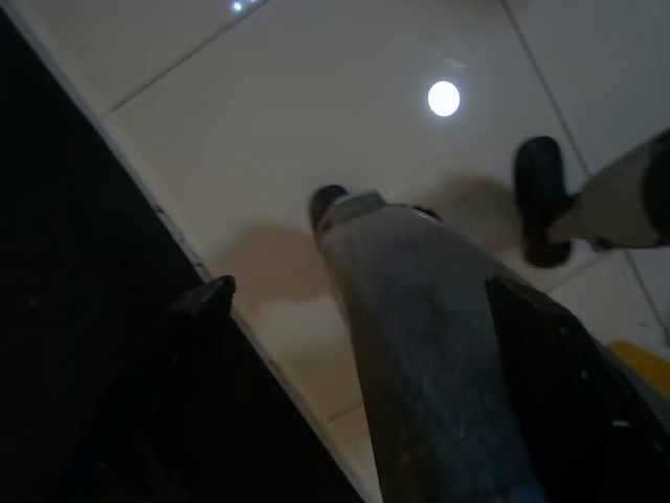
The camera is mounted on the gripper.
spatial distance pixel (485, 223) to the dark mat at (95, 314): 18.6 inches.
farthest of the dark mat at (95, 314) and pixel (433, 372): The dark mat at (95, 314).
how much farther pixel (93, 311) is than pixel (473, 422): 12.2 inches.
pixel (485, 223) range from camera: 22.2 inches.
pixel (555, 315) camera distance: 3.2 inches.
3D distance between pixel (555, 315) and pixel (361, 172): 18.8 inches.
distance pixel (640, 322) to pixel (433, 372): 25.7 inches.
